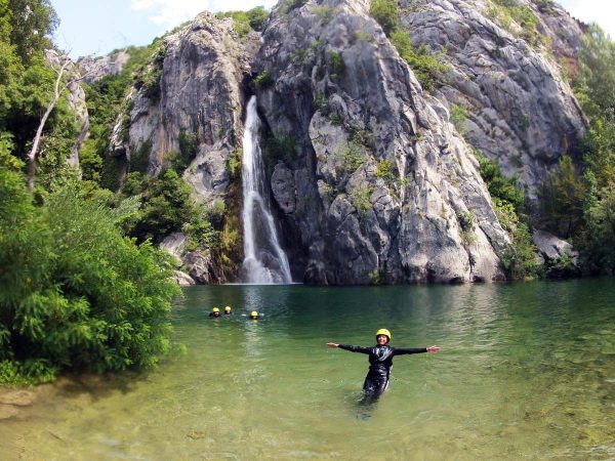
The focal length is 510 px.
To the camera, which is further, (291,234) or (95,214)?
(291,234)

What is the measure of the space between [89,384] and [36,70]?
25.8m

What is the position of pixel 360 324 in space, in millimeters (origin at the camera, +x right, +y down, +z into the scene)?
(2174, 3862, 20891)

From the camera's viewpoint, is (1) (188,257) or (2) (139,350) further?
(1) (188,257)

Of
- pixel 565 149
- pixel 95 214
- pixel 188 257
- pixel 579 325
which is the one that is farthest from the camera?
pixel 565 149

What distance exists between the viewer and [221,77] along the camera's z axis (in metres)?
57.6

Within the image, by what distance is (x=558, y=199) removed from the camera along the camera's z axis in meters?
49.3

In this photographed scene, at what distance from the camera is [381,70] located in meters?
49.0

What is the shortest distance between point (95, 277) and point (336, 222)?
34.7 m

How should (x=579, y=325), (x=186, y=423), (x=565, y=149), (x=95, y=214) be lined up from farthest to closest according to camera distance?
(x=565, y=149)
(x=579, y=325)
(x=95, y=214)
(x=186, y=423)

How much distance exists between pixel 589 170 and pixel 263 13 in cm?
4690

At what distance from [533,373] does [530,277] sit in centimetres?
3384

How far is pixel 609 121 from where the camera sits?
5538cm

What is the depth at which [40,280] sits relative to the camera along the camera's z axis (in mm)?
9875

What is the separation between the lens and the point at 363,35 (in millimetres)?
50625

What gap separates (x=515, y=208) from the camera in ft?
168

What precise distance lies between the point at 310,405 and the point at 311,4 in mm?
55263

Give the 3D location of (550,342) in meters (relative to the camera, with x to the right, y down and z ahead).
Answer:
(7.64, 3.52, 15.92)

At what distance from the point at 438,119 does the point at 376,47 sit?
9303mm

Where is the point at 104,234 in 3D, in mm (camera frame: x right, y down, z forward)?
(-4537, 80, 11312)

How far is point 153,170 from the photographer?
57.7 m

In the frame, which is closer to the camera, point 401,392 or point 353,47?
point 401,392

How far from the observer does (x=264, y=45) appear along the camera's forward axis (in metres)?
60.6
